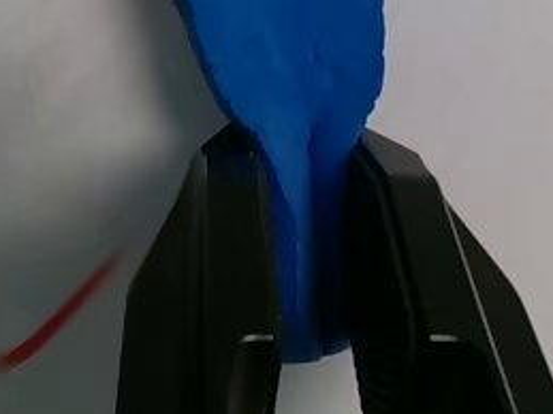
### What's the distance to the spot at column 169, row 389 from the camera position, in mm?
Around 81 millimetres

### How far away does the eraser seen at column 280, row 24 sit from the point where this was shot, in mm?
Around 120 millimetres

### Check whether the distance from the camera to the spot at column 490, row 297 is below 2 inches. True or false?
False

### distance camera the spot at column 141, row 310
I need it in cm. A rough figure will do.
Around 9 centimetres

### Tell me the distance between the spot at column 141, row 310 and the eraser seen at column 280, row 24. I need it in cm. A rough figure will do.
Around 5 centimetres

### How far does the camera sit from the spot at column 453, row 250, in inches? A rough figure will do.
Around 4 inches

